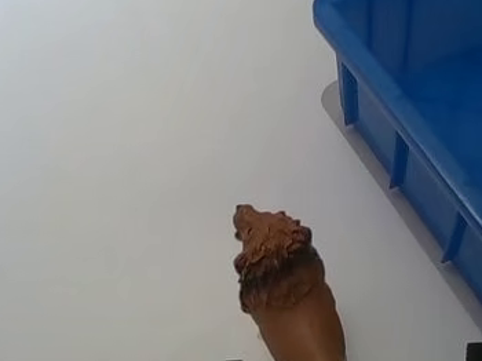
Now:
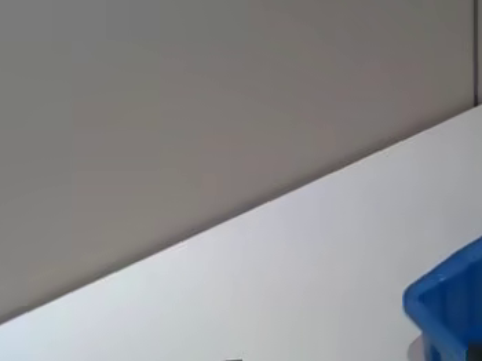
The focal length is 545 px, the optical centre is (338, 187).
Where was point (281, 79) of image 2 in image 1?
out of view
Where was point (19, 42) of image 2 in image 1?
out of view
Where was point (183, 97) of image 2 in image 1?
out of view
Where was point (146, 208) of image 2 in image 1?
out of view
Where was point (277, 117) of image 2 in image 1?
out of view
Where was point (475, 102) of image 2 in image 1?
out of view
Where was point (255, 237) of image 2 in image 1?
out of view
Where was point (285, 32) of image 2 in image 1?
out of view
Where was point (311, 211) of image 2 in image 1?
out of view
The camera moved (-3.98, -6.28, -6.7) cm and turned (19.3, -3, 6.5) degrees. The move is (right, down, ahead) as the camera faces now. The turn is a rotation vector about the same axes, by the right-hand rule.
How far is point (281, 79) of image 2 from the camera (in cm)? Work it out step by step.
Same point in image 1: out of view, so can't triangulate
Depth ≈ 46.4 cm
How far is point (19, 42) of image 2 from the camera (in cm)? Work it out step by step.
Same point in image 1: out of view, so can't triangulate
Depth ≈ 35.0 cm
